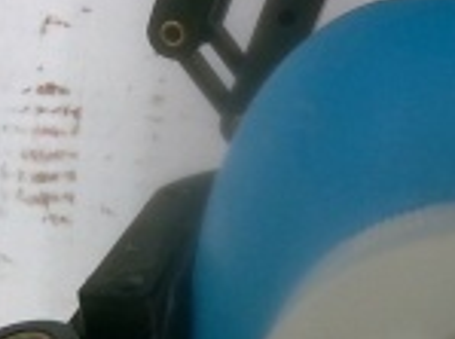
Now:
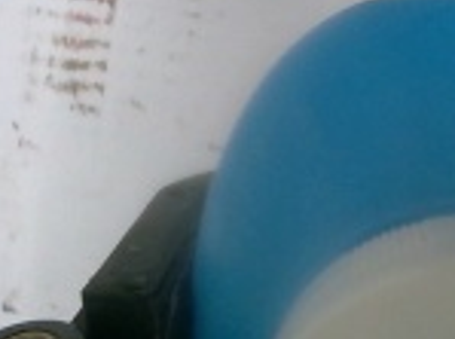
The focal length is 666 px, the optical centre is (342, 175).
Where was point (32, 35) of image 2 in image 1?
[0, 151]
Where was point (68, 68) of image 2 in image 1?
[38, 181]
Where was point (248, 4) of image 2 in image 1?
[209, 105]
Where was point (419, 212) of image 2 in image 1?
moved
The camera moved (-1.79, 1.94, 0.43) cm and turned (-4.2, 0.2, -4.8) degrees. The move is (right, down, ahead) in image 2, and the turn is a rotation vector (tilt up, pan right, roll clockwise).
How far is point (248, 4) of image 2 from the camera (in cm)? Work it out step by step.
Match in image 1: (209, 105)
Lens distortion: small
Corrected for the turn = (209, 105) rotated by (4.2, -0.2, 4.8) degrees = (214, 44)
Shift in y = 44 - 4 = 40 px
Pixels from centre = 44 - 175 = -131 px
Depth = (focal length * move down - pixels from centre * move ahead) / shift = (666 * 1.94 - (-131) * 0.43) / 40 = (1292.04 - (-56.33)) / 40 = 1348.37 / 40 = 33.7 cm
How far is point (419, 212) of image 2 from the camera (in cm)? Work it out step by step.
Match in image 1: it moved, so can't triangulate
Estimated depth ≈ 6.7 cm
